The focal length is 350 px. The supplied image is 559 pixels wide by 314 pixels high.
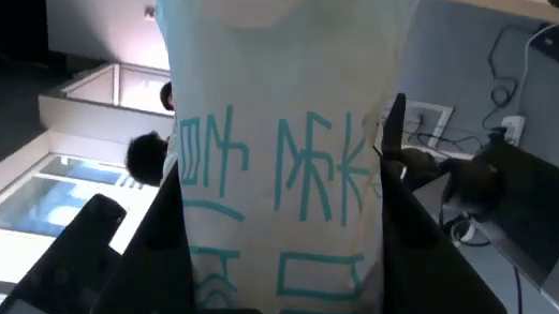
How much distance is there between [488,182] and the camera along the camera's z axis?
1.760 feet

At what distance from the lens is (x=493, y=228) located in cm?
54.0

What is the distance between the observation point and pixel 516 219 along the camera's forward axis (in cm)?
51.1

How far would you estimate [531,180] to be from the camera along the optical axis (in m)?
0.507

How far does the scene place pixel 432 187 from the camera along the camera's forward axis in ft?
1.740

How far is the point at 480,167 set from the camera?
0.545m

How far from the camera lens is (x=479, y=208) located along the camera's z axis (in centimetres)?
54.4
